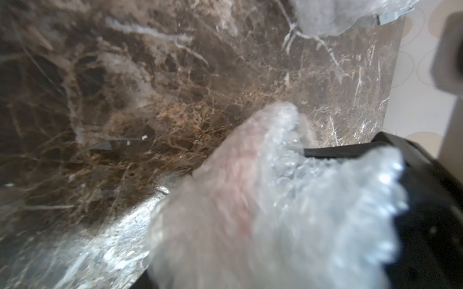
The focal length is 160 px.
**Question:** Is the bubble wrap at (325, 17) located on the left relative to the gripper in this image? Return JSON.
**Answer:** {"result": false}

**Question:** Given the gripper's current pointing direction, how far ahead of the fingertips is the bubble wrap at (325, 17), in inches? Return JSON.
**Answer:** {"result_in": 4.5}

